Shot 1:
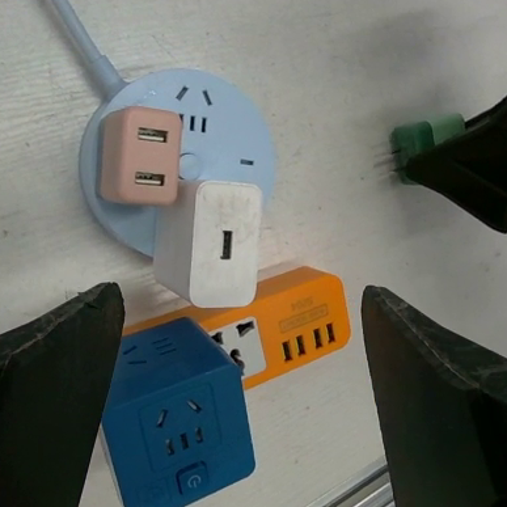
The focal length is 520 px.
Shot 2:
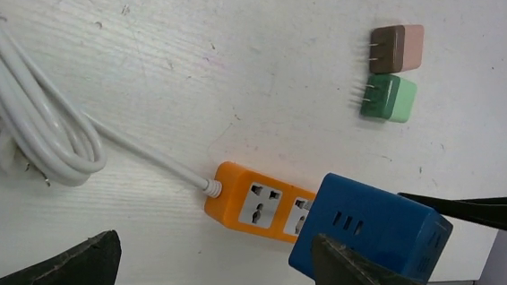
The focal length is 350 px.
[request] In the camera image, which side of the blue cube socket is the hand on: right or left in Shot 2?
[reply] left
